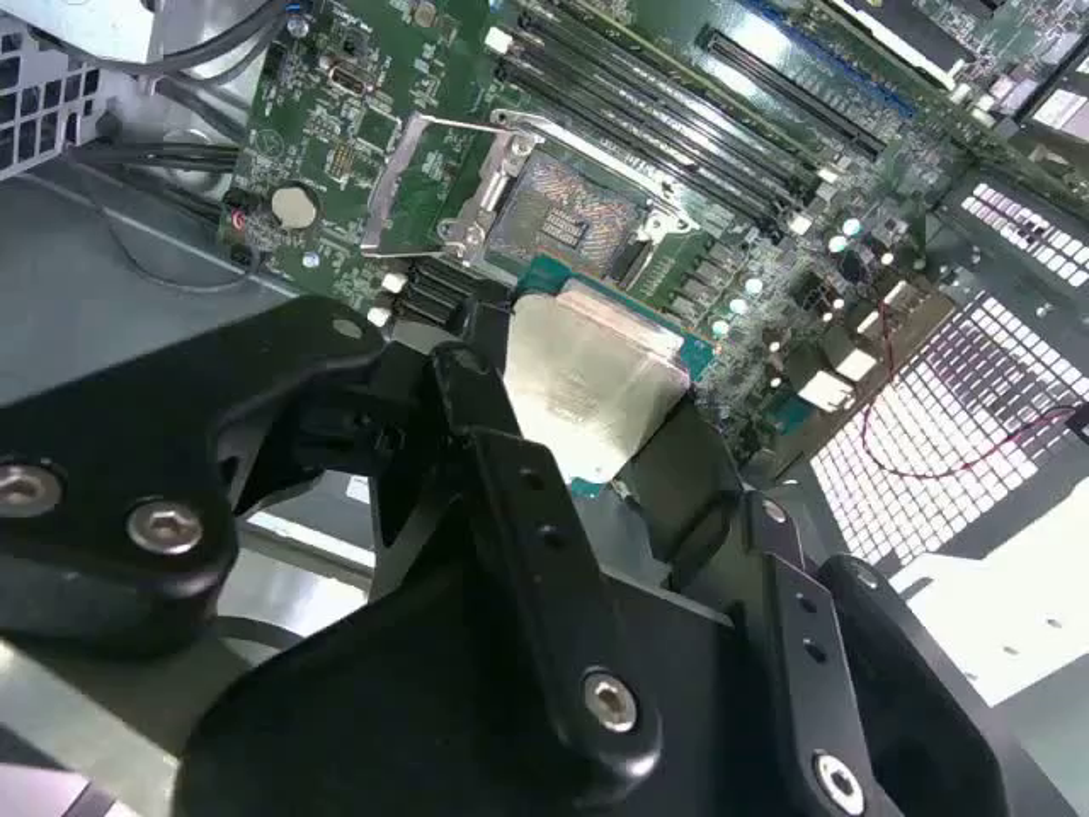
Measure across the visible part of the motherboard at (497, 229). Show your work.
Physical size ≈ 33.3 cm
Opposite edges: (222, 229), (931, 229)
Size in the image = 931 - 222 = 709 px
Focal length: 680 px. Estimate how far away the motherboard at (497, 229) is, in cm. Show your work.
Distance = focal length × physical size / size in the image = 680 × 33.3 / 709 = 31.9 cm
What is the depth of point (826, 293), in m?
0.325
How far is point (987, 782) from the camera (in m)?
0.080
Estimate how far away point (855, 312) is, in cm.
33.2
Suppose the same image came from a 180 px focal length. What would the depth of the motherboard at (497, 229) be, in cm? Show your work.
Distance = focal length × physical size / size in the image = 180 × 33.3 / 709 = 8.5 cm
